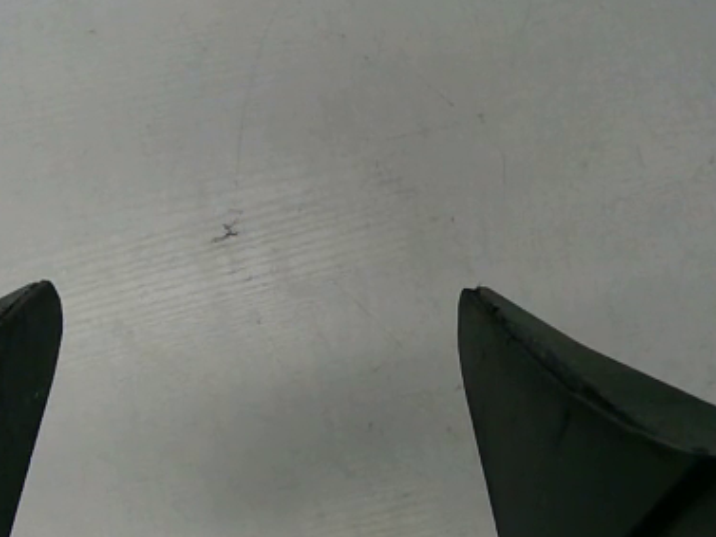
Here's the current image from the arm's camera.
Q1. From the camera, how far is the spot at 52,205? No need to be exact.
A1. 14 in

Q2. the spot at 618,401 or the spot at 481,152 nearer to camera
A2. the spot at 618,401

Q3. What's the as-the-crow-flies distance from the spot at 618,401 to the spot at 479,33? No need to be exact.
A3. 12 in

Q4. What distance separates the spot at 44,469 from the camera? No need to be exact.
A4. 14 in

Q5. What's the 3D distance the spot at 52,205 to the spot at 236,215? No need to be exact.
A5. 4 in

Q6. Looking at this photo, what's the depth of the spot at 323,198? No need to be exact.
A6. 14 in

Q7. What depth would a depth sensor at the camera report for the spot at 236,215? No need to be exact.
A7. 14 in

